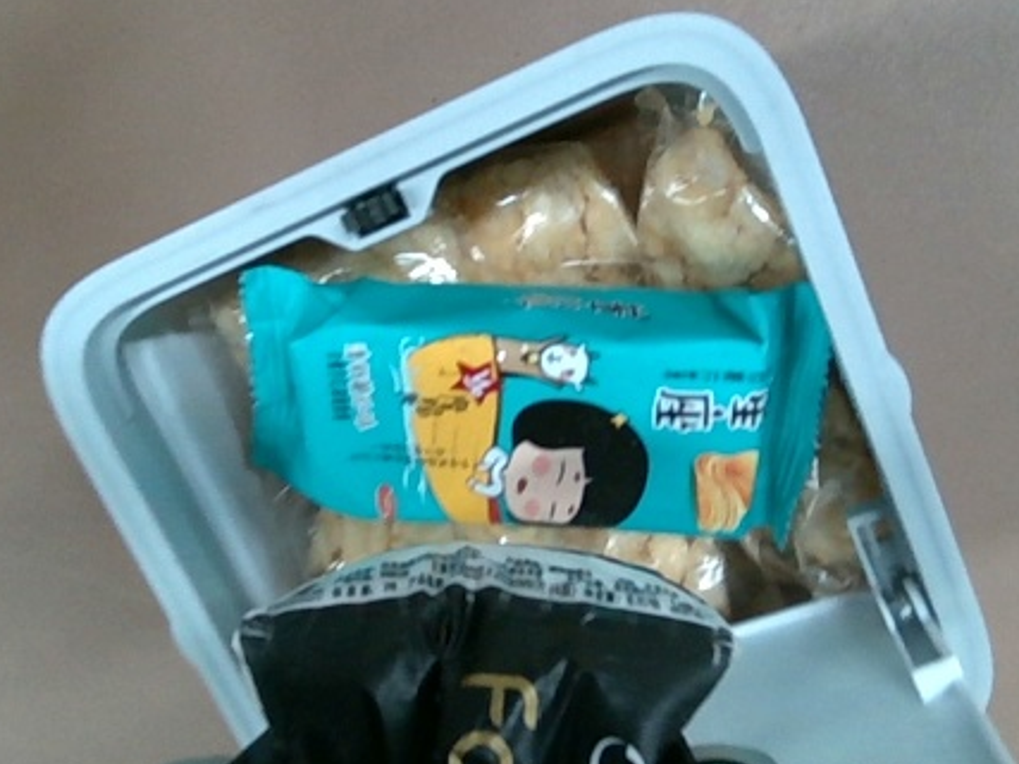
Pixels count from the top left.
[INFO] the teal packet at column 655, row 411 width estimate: 5 cm
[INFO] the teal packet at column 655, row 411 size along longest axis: 11 cm
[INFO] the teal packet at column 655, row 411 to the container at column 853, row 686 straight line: 6 cm
